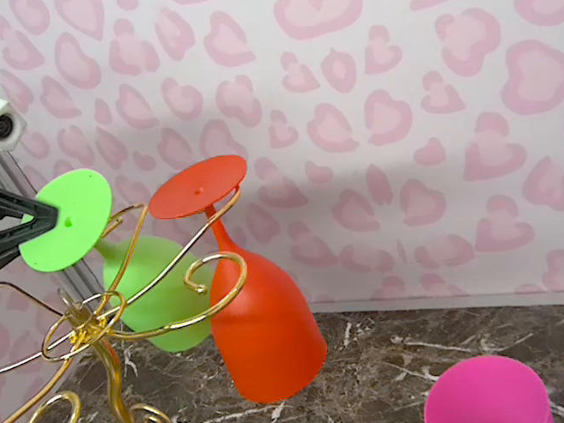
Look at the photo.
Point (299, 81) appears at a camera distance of 66.1 cm.
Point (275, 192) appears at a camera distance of 76.9 cm.
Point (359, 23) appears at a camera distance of 59.6 cm.
